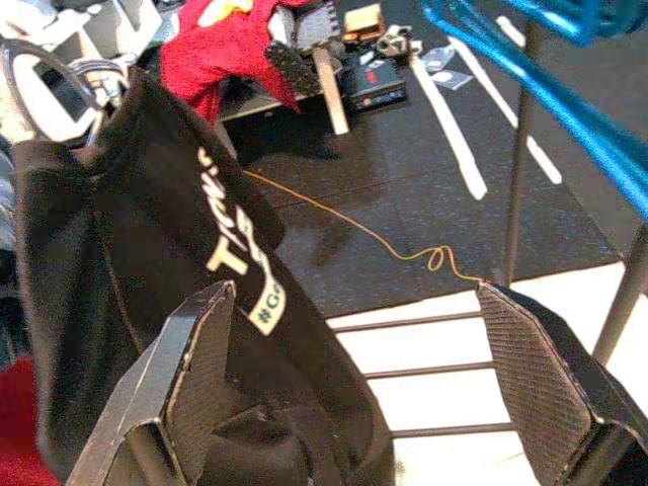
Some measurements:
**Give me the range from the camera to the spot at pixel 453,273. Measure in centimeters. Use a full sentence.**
From where the picture was taken, the spot at pixel 453,273 is about 98.3 centimetres away.

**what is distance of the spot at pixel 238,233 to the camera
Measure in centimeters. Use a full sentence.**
The spot at pixel 238,233 is at a depth of 37.3 centimetres.

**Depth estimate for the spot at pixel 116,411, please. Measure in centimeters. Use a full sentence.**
The range from the camera to the spot at pixel 116,411 is 7.1 centimetres.

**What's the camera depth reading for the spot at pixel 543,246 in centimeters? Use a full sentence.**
In this image, the depth of the spot at pixel 543,246 is roughly 96.3 centimetres.

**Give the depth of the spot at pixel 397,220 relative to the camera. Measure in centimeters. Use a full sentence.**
The distance between the camera and the spot at pixel 397,220 comes out to 113.7 centimetres.

